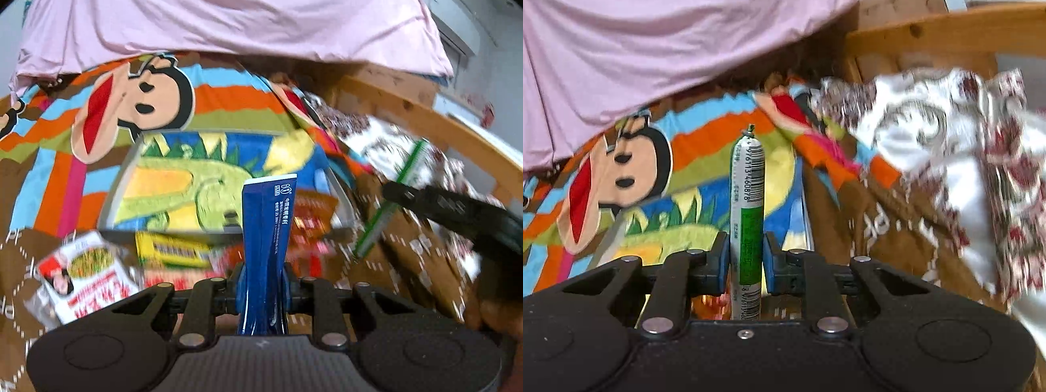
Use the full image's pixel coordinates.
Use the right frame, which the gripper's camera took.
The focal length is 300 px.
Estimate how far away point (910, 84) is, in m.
0.35
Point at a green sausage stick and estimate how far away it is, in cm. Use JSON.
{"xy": [747, 207], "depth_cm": 11.9}
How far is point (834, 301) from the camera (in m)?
0.07
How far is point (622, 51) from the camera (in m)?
0.77
